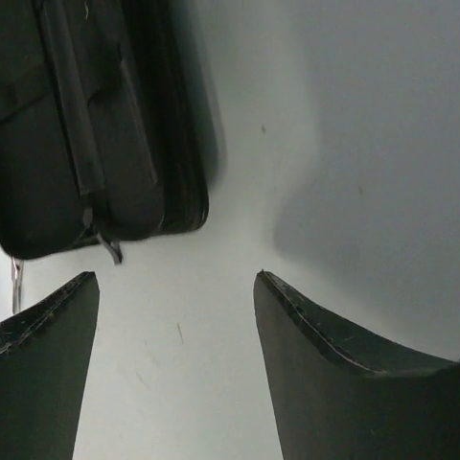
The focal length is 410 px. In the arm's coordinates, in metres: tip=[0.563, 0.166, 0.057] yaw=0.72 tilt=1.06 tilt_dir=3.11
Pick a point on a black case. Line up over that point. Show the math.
Black case: at (68, 62)
Going straight down, the gripper lands at: (245, 260)
Error right in the picture ≈ -0.121 m
Error up in the picture ≈ 0.088 m
Picture right, in the arm's axes = (cos(yaw), sin(yaw)) = (cos(0.72), sin(0.72)) = (0.752, 0.659)
Picture up, in the arm's axes = (-sin(yaw), cos(yaw)) = (-0.659, 0.752)
Move = error right · picture right + error up · picture up = -0.121 · (0.752, 0.659) + 0.088 · (-0.659, 0.752) = (-0.149, -0.014) m
New position = tip + move = (0.563, 0.166) + (-0.149, -0.014) = (0.414, 0.152) m
Length of the move = √((-0.149)² + (-0.014)²) = 0.150 m
Lined up to begin with (within 0.02 m)? 0.150 ≥ 0.02, so no
